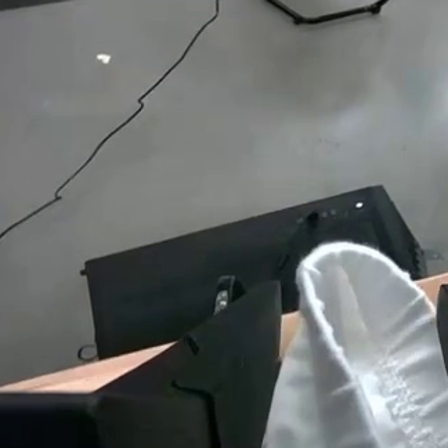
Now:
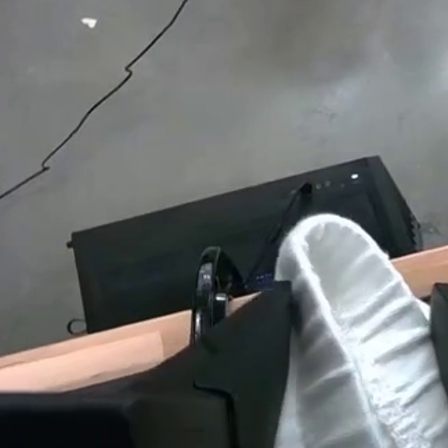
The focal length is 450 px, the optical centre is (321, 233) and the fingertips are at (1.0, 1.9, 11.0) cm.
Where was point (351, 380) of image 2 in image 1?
[359, 394]
